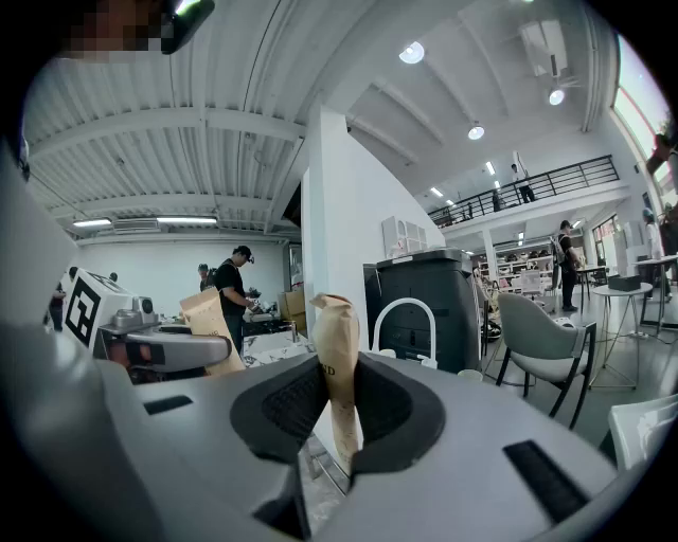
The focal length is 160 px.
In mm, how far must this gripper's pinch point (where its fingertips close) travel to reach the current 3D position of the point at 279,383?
52

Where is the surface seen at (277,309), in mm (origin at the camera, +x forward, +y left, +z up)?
(2108, 906, -521)

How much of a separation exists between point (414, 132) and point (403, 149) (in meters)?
0.705

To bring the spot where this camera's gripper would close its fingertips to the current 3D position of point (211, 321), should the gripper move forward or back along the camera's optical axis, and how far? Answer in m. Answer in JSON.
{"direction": "forward", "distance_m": 0.028}

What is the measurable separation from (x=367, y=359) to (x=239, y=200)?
3.277 meters

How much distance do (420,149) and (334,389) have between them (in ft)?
22.224

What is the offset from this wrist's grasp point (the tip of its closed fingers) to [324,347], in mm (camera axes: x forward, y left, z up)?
(-24, 3, 12)

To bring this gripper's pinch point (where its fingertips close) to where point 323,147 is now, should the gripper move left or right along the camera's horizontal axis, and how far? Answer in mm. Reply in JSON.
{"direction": "left", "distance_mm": 113}

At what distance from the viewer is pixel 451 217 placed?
500.5cm

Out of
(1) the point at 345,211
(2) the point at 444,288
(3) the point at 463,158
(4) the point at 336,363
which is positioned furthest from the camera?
(3) the point at 463,158

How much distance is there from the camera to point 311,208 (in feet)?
3.220

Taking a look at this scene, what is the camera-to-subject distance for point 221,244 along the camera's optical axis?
3.199m

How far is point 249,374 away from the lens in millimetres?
61

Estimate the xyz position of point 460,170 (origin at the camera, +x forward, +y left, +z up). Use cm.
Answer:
(412.0, -397.2, 341.7)

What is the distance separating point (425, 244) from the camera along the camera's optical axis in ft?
8.549

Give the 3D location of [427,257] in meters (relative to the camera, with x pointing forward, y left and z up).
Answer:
(0.734, -0.421, 0.072)

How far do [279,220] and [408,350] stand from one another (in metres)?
3.270

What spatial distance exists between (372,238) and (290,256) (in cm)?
136.0

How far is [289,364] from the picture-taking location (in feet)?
0.260

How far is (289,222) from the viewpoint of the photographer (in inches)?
130.94

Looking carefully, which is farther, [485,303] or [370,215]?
[370,215]

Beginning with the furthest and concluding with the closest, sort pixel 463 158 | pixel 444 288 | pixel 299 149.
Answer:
pixel 463 158 > pixel 299 149 > pixel 444 288

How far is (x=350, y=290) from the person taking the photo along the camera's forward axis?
34.38 inches

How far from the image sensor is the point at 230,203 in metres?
2.386

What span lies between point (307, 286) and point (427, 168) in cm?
630.1

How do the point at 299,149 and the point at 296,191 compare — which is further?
the point at 296,191
